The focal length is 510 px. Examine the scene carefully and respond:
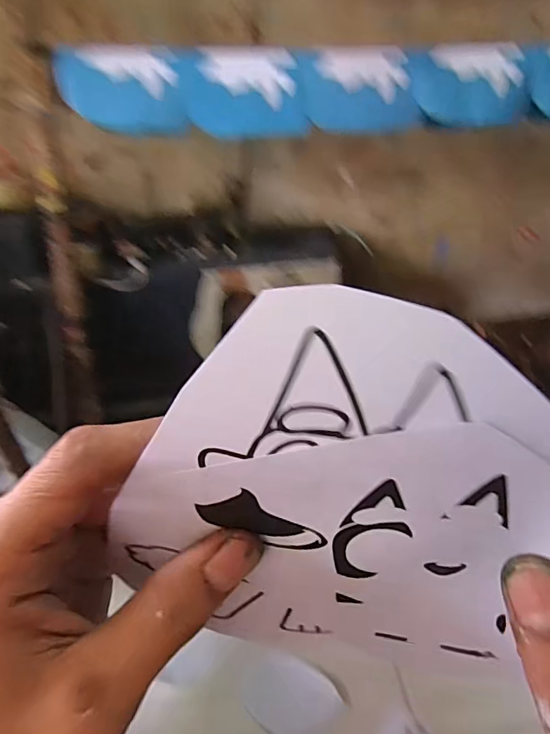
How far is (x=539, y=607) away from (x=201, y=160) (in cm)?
107.3

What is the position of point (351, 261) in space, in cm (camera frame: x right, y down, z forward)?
(16.4, -22.6, 107.7)

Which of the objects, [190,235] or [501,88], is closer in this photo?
[501,88]

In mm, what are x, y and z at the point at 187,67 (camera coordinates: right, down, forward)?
(-131, -449, 747)

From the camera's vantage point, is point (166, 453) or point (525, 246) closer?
point (166, 453)

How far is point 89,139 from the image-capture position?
3.437ft

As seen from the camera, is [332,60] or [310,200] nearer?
[332,60]

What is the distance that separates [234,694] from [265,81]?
88.4 cm

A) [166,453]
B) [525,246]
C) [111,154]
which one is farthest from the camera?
[525,246]

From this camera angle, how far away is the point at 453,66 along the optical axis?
2.556 ft

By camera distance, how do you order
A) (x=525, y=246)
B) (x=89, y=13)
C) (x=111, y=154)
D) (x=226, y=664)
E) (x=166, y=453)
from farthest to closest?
(x=525, y=246)
(x=111, y=154)
(x=89, y=13)
(x=226, y=664)
(x=166, y=453)

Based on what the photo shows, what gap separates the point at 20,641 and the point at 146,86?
801 mm

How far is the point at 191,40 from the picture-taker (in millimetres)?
959

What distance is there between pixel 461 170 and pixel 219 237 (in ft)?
1.835

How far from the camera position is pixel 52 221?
78.6 centimetres

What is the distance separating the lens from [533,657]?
141 mm

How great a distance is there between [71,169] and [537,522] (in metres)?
1.143

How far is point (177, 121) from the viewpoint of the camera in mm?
795

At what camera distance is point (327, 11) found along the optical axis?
0.948 meters

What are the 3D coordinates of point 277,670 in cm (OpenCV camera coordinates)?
(0.3, 42.2, 71.8)

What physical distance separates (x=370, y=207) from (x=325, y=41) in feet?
1.169

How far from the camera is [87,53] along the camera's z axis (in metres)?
0.720

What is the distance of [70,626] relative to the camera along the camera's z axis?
14.8 centimetres
